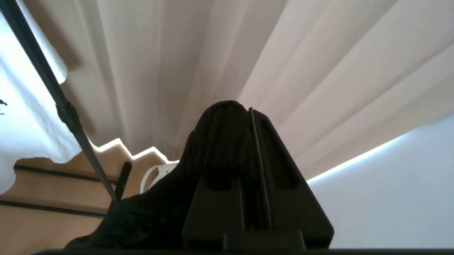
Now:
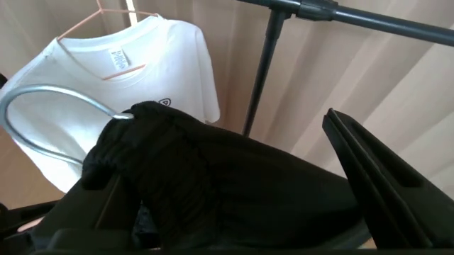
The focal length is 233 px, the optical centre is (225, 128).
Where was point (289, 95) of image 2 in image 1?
[163, 51]
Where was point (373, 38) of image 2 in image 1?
out of view
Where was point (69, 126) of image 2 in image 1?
out of view
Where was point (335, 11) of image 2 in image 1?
out of view
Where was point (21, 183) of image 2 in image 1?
out of view
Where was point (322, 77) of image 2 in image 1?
[190, 28]
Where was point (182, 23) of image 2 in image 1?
out of view
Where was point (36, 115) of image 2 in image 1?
out of view
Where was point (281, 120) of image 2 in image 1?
[164, 82]
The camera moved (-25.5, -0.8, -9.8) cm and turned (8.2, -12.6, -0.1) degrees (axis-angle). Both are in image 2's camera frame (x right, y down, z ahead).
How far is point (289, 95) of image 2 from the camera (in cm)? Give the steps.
Same point in image 1: (163, 51)
Lens distortion: small
Corrected for the turn = (163, 51) rotated by (-8.2, 12.6, 0.1) degrees = (217, 88)
Shift in x = 217 - 289 = -72 px
Pixels from centre = 217 - 225 = -8 px
Depth = (focal length * move right - pixels from centre * move ahead) / shift = (233 * (-25.5) - (-8) * (-9.8)) / (-72) = (-5941.5 - 78.4) / (-72) = -6019.9 / (-72) = 83.6 cm
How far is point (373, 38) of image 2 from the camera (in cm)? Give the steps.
Same point in image 1: out of view, so can't triangulate
Estimated depth ≈ 58.3 cm
